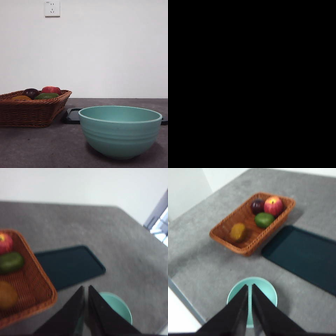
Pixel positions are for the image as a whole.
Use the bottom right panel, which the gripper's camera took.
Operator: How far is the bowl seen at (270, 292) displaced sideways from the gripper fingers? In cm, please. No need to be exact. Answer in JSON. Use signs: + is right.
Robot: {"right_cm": 5}
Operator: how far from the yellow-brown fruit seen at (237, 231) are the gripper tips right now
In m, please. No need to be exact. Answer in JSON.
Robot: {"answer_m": 0.42}
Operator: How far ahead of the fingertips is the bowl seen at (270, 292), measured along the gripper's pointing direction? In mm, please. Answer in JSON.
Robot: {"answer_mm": 224}
